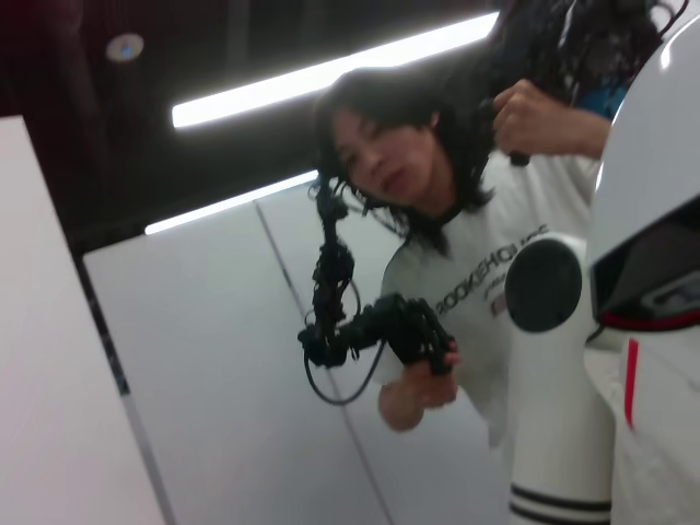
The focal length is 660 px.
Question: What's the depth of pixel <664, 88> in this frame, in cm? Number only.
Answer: 27.4

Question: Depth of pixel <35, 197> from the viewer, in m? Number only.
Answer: 0.892

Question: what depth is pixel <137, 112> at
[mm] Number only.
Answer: 4171

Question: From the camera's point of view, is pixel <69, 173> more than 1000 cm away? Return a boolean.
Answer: False

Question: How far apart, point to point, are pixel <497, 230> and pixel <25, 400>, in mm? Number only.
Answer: 685

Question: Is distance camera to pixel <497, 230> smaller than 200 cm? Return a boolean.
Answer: True

